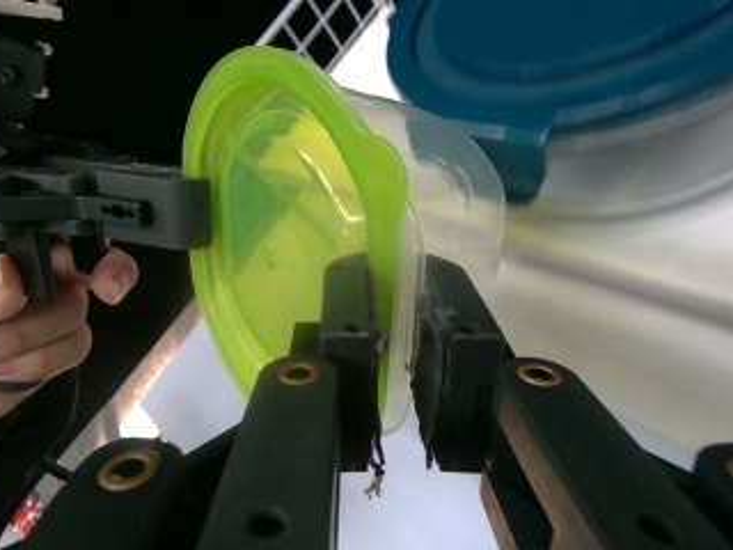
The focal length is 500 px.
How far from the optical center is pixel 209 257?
168 millimetres

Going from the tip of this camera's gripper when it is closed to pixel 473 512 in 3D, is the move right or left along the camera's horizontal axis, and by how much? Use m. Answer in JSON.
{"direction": "right", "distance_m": 0.070}

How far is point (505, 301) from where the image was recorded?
1.322ft

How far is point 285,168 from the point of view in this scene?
132mm

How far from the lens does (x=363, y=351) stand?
0.256 feet

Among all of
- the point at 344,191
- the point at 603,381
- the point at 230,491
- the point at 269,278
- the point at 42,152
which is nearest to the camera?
the point at 230,491

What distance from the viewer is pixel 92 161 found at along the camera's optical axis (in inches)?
7.35

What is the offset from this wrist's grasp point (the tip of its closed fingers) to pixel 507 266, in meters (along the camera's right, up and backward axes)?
(0.113, 0.015, -0.305)

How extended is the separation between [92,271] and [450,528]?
28.7cm

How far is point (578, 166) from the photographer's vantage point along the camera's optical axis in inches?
17.25

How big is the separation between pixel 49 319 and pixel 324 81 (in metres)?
0.173

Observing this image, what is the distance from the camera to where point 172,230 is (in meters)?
0.160

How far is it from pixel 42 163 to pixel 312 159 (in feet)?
0.449

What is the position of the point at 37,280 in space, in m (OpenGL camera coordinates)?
(-0.123, -0.002, -0.178)

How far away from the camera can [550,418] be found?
63 mm

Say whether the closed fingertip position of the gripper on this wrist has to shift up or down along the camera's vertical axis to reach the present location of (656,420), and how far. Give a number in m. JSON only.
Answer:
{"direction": "down", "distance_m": 0.080}

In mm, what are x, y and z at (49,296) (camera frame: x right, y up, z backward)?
(-122, -8, -183)

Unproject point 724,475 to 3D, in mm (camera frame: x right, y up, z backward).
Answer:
(40, -22, -57)

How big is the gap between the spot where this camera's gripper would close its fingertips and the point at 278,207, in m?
0.048

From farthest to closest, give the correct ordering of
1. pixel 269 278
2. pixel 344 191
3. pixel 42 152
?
pixel 42 152 > pixel 269 278 > pixel 344 191

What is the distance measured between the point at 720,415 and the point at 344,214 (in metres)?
0.288

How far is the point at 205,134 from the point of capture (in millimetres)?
153

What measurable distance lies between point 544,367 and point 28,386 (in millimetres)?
235

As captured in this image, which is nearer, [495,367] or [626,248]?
[495,367]

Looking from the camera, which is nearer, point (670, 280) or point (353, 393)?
point (353, 393)

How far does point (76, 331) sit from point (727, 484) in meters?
0.238

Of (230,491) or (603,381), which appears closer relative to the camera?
(230,491)
